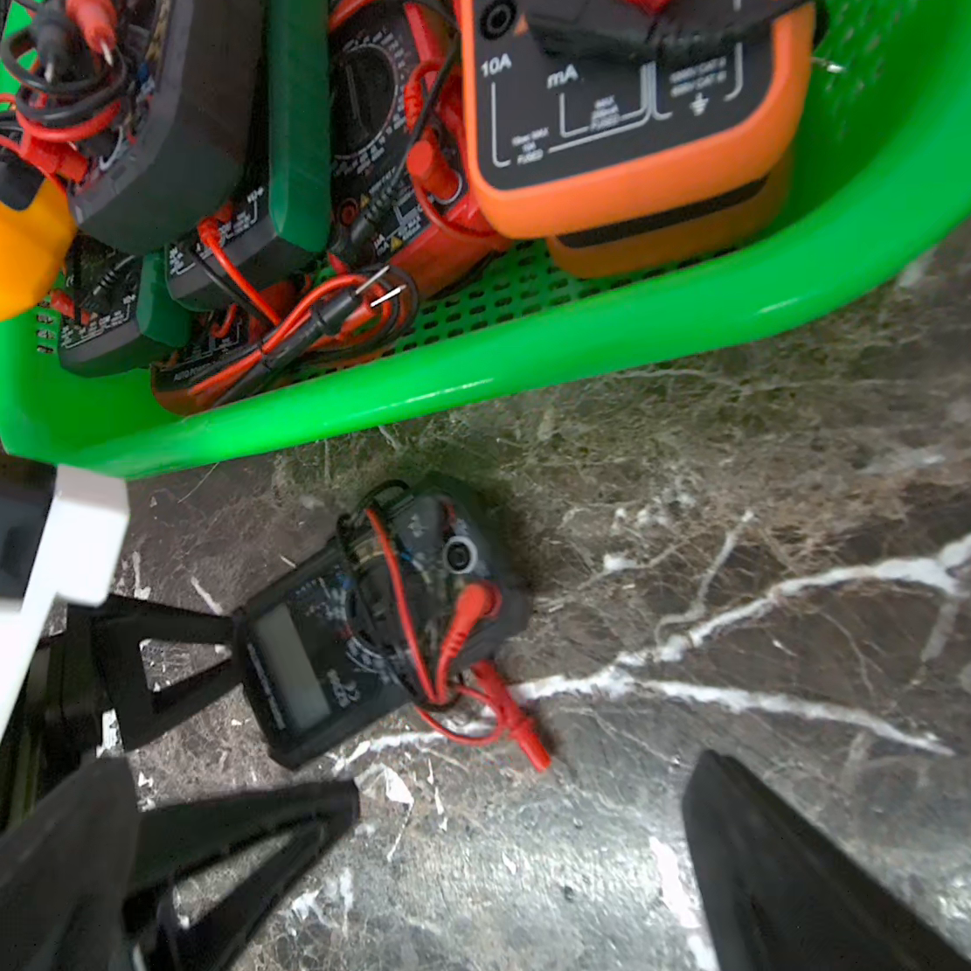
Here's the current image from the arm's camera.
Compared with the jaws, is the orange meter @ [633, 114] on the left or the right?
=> right
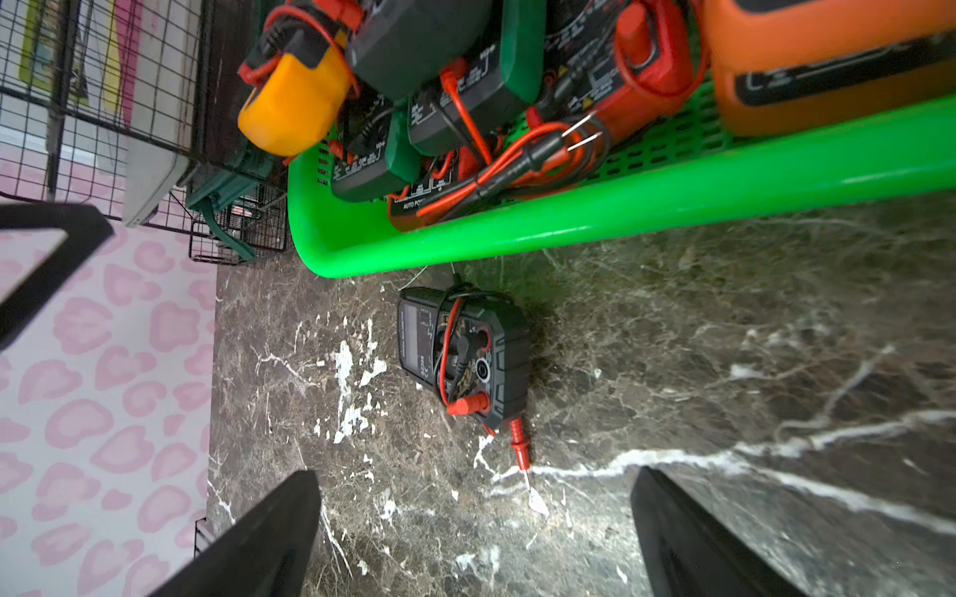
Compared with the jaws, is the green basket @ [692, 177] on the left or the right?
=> right
